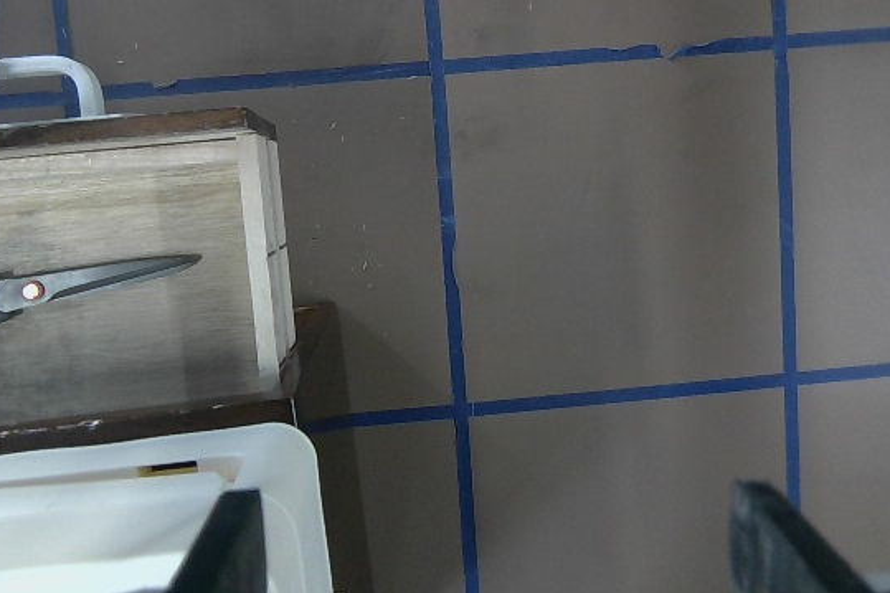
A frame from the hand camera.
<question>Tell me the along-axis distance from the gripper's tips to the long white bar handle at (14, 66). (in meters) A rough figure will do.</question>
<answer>0.22 m ahead.</answer>
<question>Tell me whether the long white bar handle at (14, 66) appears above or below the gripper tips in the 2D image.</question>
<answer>The long white bar handle at (14, 66) appears above the gripper tips in the 2D image.</answer>
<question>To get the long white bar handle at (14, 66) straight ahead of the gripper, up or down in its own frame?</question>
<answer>Go up.</answer>
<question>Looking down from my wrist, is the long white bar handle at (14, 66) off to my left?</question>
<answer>Yes</answer>
